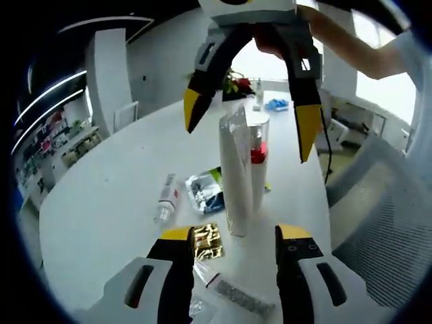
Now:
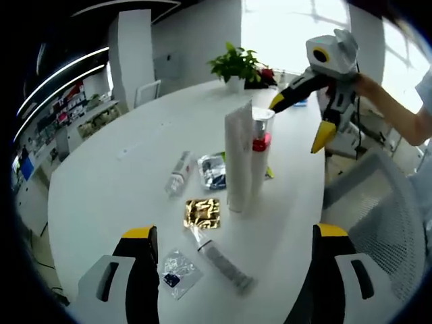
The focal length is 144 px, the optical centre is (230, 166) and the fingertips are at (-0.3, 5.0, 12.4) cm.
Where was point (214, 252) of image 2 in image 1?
[225, 286]
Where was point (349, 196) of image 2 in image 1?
[352, 195]
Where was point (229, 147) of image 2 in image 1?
[226, 160]
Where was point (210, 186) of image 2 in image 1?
[204, 210]
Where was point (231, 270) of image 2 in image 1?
[249, 301]
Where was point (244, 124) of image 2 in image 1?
[240, 132]
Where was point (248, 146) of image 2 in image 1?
[246, 156]
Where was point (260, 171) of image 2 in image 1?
[260, 185]
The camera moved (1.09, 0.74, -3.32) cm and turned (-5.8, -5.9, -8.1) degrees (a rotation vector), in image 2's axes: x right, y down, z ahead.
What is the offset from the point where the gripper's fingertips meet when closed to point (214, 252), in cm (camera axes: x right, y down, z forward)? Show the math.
Match in image 1: (225, 286)
Lens distortion: too large to triangulate
Depth by eye ≈ 17.0 cm
Right of the camera ≈ -2.2 cm
Down from the camera ≈ 11.8 cm
From the fingertips = (right, down, depth) − fingertips = (-2.2, 11.8, 17.0) − (-0.3, 5.0, 12.4) = (-1.9, 6.8, 4.6) cm
Between the fingers? no
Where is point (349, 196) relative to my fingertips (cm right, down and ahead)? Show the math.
Match in image 1: (352, 195)
Lens distortion: too large to triangulate
Depth by eye ≈ 21.5 cm
Right of the camera ≈ 24.8 cm
Down from the camera ≈ 6.3 cm
From the fingertips = (right, down, depth) − fingertips = (24.8, 6.3, 21.5) − (-0.3, 5.0, 12.4) = (25.1, 1.3, 9.1) cm
Between the fingers? no
